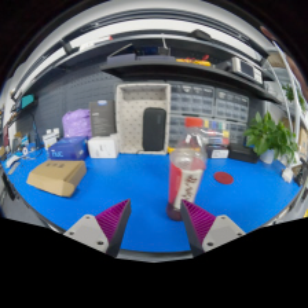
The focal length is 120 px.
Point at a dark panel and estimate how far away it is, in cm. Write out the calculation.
Location: (144, 118)
Edges: (144, 128), (165, 130)
Apparent size = sqrt((165 - 144)^2 + (130 - 128)^2) = 21 px
Actual size: about 9.8 cm
Distance from the camera = focal length * actual size / apparent size = 120 * 9.8 / 21 = 56.0 cm
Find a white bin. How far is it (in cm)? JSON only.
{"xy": [101, 144], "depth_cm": 53.8}
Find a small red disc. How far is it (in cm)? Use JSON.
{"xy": [225, 176], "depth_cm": 41.6}
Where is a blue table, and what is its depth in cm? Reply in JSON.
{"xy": [124, 186], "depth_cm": 37.6}
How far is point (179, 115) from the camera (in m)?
0.62
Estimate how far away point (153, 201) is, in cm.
31.8
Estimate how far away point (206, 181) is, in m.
0.41
